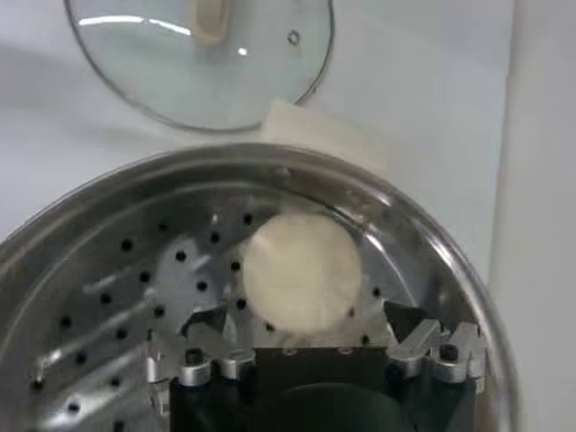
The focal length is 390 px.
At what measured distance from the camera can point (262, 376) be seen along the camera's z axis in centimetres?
14.8

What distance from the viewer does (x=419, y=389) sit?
14.2 centimetres

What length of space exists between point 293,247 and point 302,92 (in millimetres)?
268

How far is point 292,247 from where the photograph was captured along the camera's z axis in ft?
0.75

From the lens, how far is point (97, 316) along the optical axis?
0.750ft

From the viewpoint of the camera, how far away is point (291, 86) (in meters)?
0.44

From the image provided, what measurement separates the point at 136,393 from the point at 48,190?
0.23 meters

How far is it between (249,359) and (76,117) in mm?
337

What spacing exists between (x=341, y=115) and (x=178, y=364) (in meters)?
0.36

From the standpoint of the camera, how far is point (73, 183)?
1.226 feet

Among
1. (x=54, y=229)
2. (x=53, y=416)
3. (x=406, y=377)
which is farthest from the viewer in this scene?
(x=53, y=416)

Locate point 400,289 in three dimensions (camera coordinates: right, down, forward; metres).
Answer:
(0.079, 0.052, 0.271)

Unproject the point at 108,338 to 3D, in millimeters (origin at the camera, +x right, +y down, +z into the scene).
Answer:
(-107, 73, 229)

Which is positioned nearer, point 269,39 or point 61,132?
point 61,132

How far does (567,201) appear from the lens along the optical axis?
0.50 metres

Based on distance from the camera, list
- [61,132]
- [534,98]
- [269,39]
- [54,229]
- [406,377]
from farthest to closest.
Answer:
[534,98] > [269,39] > [61,132] > [54,229] > [406,377]

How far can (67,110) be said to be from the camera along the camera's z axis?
0.38 meters

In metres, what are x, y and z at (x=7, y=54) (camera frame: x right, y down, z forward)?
(-0.271, -0.156, 0.374)

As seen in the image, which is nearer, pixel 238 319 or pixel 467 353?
pixel 467 353

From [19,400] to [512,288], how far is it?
1.645ft

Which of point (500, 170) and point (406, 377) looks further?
point (500, 170)

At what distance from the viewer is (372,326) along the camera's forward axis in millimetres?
274

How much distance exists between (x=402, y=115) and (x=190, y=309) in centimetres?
35.5
